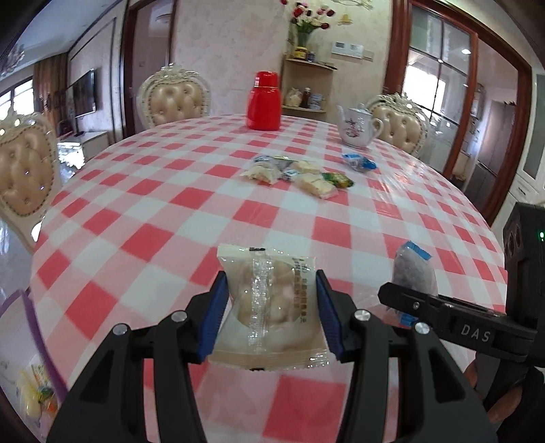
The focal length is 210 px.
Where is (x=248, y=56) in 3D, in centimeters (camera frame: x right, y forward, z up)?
(-16.0, 111.4, 116.3)

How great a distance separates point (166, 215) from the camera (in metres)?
0.276

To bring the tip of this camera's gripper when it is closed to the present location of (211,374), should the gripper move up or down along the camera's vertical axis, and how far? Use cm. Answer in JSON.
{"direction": "down", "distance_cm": 8.1}

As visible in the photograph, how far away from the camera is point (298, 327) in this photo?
3.90 inches

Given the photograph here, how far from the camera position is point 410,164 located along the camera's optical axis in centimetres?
66.7

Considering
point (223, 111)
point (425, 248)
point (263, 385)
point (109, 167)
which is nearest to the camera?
point (263, 385)

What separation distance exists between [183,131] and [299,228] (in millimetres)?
636

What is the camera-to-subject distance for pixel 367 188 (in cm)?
42.1

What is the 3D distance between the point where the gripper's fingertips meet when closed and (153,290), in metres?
0.132

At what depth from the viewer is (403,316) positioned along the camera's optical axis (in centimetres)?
13.1

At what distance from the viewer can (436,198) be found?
17.59 inches

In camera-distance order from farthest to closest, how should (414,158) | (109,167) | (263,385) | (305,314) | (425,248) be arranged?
1. (414,158)
2. (109,167)
3. (425,248)
4. (263,385)
5. (305,314)

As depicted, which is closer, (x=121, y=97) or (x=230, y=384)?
(x=230, y=384)

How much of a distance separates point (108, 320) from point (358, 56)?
1.845 meters

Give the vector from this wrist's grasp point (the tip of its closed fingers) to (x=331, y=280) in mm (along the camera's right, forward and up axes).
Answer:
(66, 86, -26)

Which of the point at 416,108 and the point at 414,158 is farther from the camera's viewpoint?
the point at 416,108

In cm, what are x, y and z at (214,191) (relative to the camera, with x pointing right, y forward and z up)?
(-9.6, 34.1, 5.4)

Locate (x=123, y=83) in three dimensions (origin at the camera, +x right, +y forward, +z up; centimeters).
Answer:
(-173.8, 158.9, 164.5)

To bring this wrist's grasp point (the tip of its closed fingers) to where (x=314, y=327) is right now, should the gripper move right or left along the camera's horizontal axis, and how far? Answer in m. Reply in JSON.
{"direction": "right", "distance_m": 0.023}

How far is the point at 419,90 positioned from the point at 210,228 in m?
1.997

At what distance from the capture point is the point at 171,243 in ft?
0.771

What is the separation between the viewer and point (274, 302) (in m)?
0.103

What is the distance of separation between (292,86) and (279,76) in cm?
17.7

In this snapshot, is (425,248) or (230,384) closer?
(230,384)

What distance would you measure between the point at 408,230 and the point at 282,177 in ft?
0.845

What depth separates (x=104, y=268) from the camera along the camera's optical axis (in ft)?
0.607

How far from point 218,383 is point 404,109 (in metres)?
1.699
